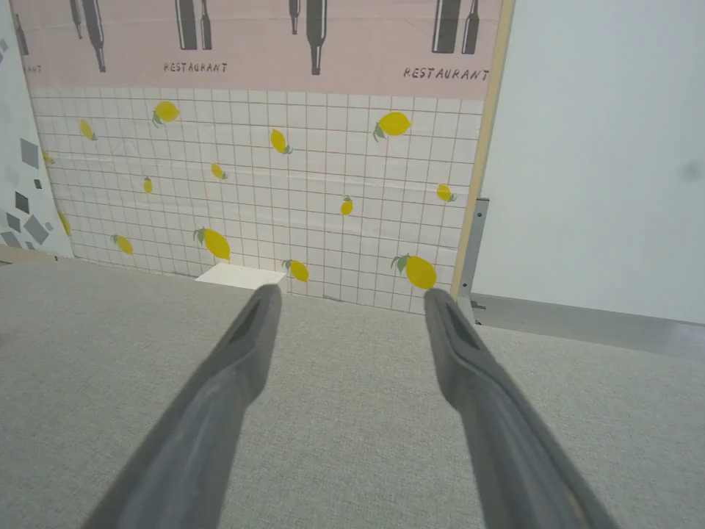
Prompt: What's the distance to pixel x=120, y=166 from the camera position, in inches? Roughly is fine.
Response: 40 inches

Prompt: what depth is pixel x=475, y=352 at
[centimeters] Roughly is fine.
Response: 8 centimeters

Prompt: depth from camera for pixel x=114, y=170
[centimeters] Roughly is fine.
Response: 102 centimeters

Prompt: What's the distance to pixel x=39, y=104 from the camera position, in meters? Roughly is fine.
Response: 0.98 meters

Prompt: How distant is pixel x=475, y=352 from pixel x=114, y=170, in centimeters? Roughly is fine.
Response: 122 centimeters

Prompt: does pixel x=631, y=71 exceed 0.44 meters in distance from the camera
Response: yep

